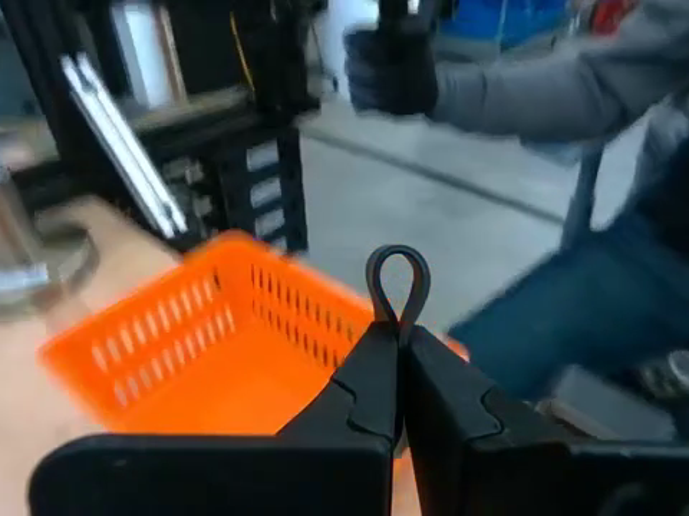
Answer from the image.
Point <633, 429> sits 165 mm from the camera.
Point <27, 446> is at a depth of 224 mm.
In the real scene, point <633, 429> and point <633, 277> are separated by 533 mm, point to point.
